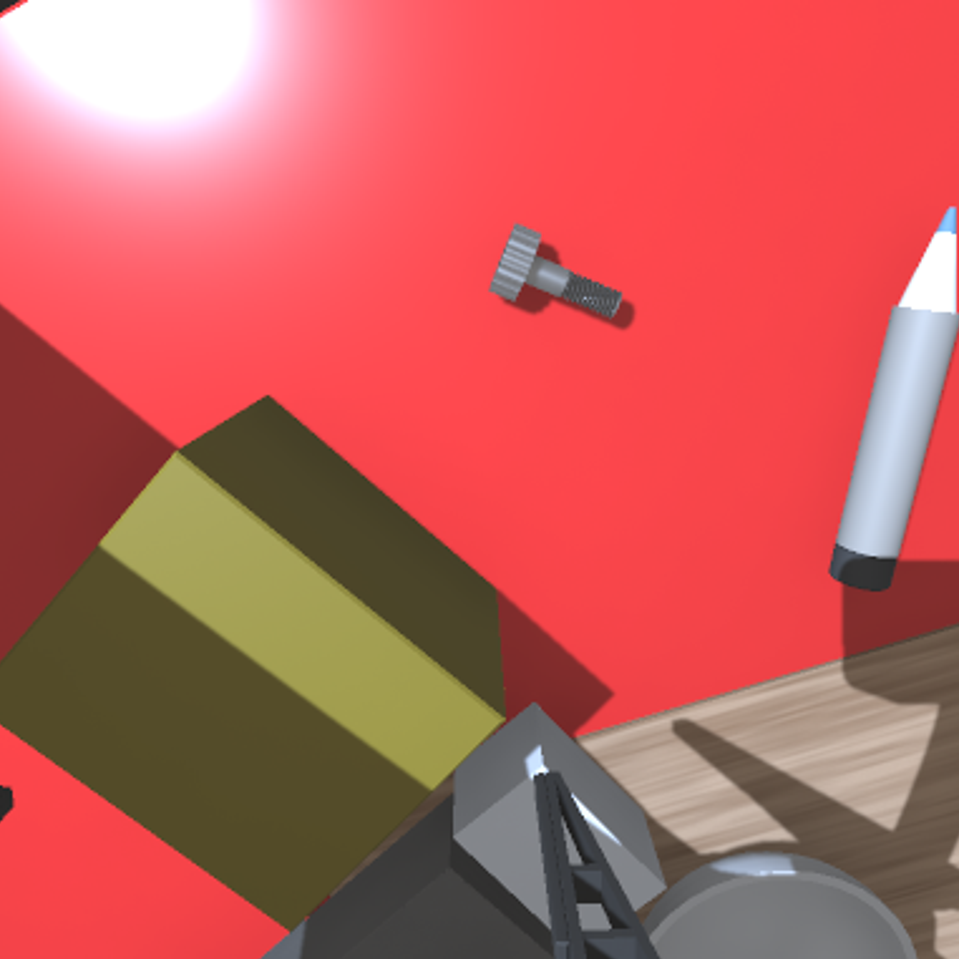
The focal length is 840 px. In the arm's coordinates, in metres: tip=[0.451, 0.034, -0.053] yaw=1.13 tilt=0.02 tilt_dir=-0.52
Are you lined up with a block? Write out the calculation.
Block: pixel (512, 824)
Where the gripper would land: (301, 717)
Offset right in the image: about 0.048 m
Offset up in the image: about -0.059 m
Image right, in the arm's axes = (cos(yaw), sin(yaw)) = (cos(1.13), sin(1.13)) = (0.427, 0.904)
Image up, in the arm's axes = (-sin(yaw), cos(yaw)) = (-0.904, 0.427)
Move = offset right * image right + offset up * image up = 0.048 * (0.427, 0.904) + (-0.059) * (-0.904, 0.427) = (0.074, 0.018) m
New position = tip + move = (0.451, 0.034) + (0.074, 0.018) = (0.525, 0.052) m
Distance to move = sqrt(0.074^2 + 0.018^2) = 0.076 m
Lined up (within 0.02 m)? 0.076 >= 0.02, so no
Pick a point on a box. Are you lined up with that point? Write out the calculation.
Box: pixel (260, 663)
Where the gripper would land: (301, 717)
Offset right in the image: about -0.007 m
Offset up in the image: about 0.013 m
Image right, in the arm's axes = (cos(yaw), sin(yaw)) = (cos(1.13), sin(1.13)) = (0.427, 0.904)
Image up, in the arm's axes = (-sin(yaw), cos(yaw)) = (-0.904, 0.427)
Move = offset right * image right + offset up * image up = -0.007 * (0.427, 0.904) + 0.013 * (-0.904, 0.427) = (-0.015, -0.001) m
New position = tip + move = (0.451, 0.034) + (-0.015, -0.001) = (0.436, 0.033) m
Distance to move = sqrt((-0.015)^2 + (-0.001)^2) = 0.015 m
Lined up (within 0.02 m)? 0.015 < 0.02, so yes
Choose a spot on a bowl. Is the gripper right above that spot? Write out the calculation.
Bowl: pixel (776, 917)
Where the gripper would land: (301, 717)
Offset right in the image: about 0.138 m
Offset up in the image: about -0.121 m
Image right, in the arm's axes = (cos(yaw), sin(yaw)) = (cos(1.13), sin(1.13)) = (0.427, 0.904)
Image up, in the arm's axes = (-sin(yaw), cos(yaw)) = (-0.904, 0.427)
Move = offset right * image right + offset up * image up = 0.138 * (0.427, 0.904) + (-0.121) * (-0.904, 0.427) = (0.168, 0.073) m
New position = tip + move = (0.451, 0.034) + (0.168, 0.073) = (0.619, 0.107) m
Distance to move = sqrt(0.168^2 + 0.073^2) = 0.183 m
Lined up (within 0.02 m)? 0.183 >= 0.02, so no
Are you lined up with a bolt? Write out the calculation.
Bolt: pixel (547, 275)
Where the gripper would land: (301, 717)
Offset right in the image: about 0.059 m
Offset up in the image: about 0.092 m
Image right, in the arm's axes = (cos(yaw), sin(yaw)) = (cos(1.13), sin(1.13)) = (0.427, 0.904)
Image up, in the arm's axes = (-sin(yaw), cos(yaw)) = (-0.904, 0.427)
Move = offset right * image right + offset up * image up = 0.059 * (0.427, 0.904) + 0.092 * (-0.904, 0.427) = (-0.058, 0.093) m
New position = tip + move = (0.451, 0.034) + (-0.058, 0.093) = (0.393, 0.127) m
Distance to move = sqrt((-0.058)^2 + 0.093^2) = 0.110 m
Lined up (within 0.02 m)? 0.110 >= 0.02, so no
